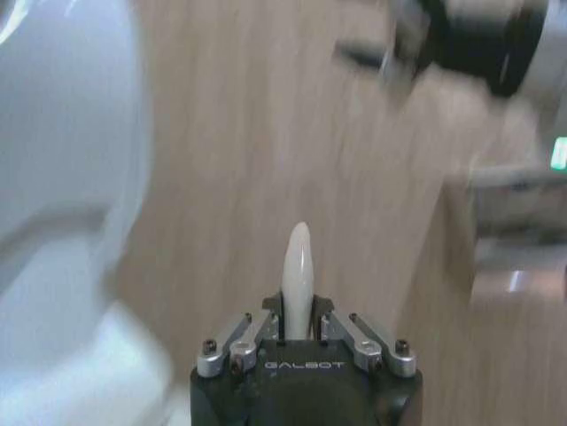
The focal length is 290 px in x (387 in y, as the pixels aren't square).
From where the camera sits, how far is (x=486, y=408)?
1.496 feet

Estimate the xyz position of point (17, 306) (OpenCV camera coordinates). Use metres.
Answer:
(-0.171, 0.043, 0.183)

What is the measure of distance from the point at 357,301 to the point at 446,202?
18.7 centimetres

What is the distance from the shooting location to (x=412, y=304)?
473 mm

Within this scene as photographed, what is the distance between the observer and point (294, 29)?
50.2cm

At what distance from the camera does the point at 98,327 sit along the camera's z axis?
23.6 cm

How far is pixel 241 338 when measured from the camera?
0.134 meters

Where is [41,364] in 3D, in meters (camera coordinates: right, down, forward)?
(-0.167, 0.075, 0.196)

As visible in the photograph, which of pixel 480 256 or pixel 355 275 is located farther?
pixel 355 275

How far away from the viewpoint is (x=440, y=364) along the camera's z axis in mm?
468

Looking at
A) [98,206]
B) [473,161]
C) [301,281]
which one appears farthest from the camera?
[473,161]

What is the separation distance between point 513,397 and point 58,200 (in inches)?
24.15

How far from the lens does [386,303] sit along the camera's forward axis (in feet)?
1.580

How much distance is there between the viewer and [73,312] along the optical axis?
8.53 inches

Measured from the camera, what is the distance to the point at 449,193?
0.455 meters

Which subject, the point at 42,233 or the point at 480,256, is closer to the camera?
the point at 42,233

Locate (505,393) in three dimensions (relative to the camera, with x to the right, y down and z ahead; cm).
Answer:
(34.8, 20.9, 45.0)

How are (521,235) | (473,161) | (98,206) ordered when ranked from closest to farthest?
(98,206) < (521,235) < (473,161)

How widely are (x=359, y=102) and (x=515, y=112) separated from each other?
0.789 feet

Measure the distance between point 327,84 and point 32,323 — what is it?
1.460 feet

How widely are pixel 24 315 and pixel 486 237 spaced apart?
0.463 m

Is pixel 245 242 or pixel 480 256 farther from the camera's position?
pixel 245 242

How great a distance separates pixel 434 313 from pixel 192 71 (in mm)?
536
